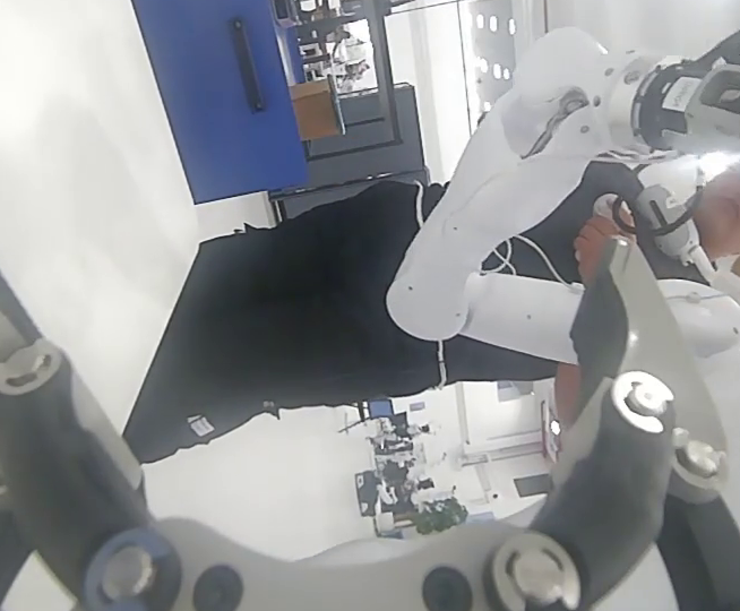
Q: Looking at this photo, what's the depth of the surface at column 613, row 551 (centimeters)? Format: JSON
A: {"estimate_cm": 7.1}
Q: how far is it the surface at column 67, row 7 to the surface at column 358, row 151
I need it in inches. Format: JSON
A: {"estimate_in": 62.7}
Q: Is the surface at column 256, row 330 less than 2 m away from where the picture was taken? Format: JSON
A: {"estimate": true}
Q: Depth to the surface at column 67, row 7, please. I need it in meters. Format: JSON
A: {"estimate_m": 0.416}
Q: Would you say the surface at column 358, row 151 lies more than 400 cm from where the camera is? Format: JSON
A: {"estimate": false}
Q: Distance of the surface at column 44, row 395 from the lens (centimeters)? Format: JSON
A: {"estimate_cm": 7.2}
